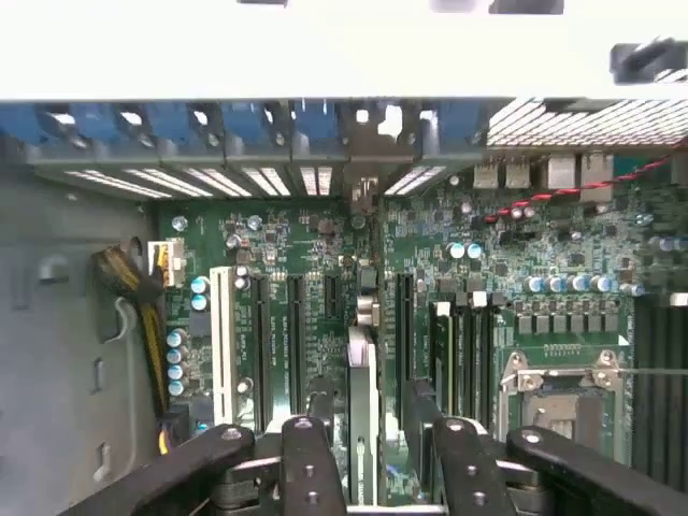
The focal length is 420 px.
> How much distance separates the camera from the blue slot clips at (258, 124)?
Approx. 12.0 cm.
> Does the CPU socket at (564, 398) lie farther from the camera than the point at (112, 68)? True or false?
True.
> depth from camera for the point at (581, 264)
Approx. 24.8 cm.
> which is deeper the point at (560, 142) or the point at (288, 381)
The point at (288, 381).
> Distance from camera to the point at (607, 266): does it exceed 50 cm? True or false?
False.
